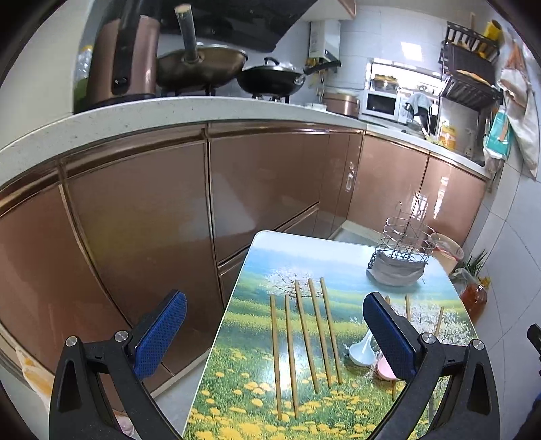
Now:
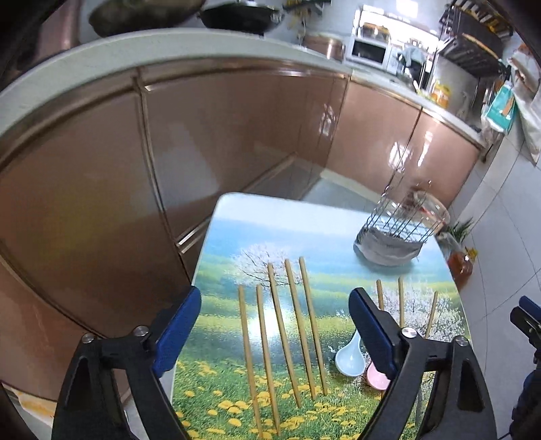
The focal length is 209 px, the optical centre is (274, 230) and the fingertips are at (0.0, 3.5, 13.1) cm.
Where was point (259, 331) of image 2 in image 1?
[285, 329]
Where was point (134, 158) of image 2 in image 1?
[198, 191]
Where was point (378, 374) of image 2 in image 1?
[387, 367]
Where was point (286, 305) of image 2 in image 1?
[309, 311]
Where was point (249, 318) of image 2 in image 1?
[278, 318]
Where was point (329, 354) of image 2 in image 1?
[344, 350]
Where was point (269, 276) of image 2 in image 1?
[295, 290]
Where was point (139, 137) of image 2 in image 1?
[204, 175]
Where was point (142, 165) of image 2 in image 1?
[203, 198]
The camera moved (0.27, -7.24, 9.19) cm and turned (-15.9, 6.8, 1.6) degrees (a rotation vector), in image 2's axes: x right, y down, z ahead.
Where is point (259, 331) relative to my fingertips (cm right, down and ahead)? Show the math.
Match in image 1: (285, 329)
Lens distortion: small
Corrected for the turn = (285, 329) rotated by (15.9, -6.8, -1.6) degrees = (262, 265)
Parallax in y = 265 - 331 = -66 px
Pixels from centre = 265 - 230 = 35 px
Depth = (focal length * move down - pixels from centre * move ahead) / parallax = (209 * (-7.24) - 35 * 9.19) / (-66) = (-1513.16 - 321.65) / (-66) = -1834.81 / (-66) = 27.8 cm
Right of the camera: about -2.2 cm
Down from the camera: about 14.7 cm
From the fingertips = (right, down, depth) - fingertips = (-2.2, 14.7, 27.8) - (0.0, 3.5, 13.1) = (-2.2, 11.2, 14.7) cm
If I closed now, would that point be between the fingertips? no
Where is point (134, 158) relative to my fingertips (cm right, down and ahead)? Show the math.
Match in image 1: (198, 191)
Lens distortion: too large to triangulate
Depth: about 22.6 cm
Right of the camera: about -19.2 cm
Down from the camera: about -9.9 cm
From the fingertips = (right, down, depth) - fingertips = (-19.2, -9.9, 22.6) - (0.0, 3.5, 13.1) = (-19.2, -13.4, 9.5) cm
If I closed now, would that point be between the fingertips? no
